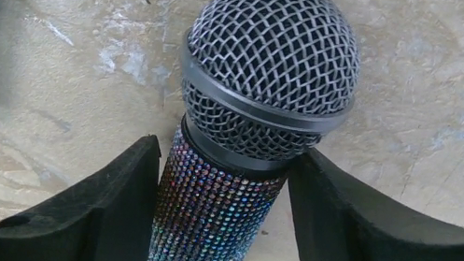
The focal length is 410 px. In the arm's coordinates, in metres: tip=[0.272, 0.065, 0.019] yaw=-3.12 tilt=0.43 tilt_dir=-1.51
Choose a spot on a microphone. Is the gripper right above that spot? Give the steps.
Microphone: pixel (270, 58)
Where the gripper would land: (221, 168)
Error right in the picture ~ 0.013 m
Error up in the picture ~ 0.051 m
Picture right, in the arm's axes = (cos(yaw), sin(yaw)) = (cos(-3.12), sin(-3.12)) = (-1.000, -0.022)
Picture up, in the arm's axes = (-sin(yaw), cos(yaw)) = (0.022, -1.000)
Move = error right * picture right + error up * picture up = 0.013 * (-1.000, -0.022) + 0.051 * (0.022, -1.000) = (-0.012, -0.051) m
New position = tip + move = (0.272, 0.065) + (-0.012, -0.051) = (0.260, 0.014) m
Distance to move = sqrt((-0.012)**2 + (-0.051)**2) = 0.052 m
Lined up (within 0.02 m)? 0.052 >= 0.02, so no
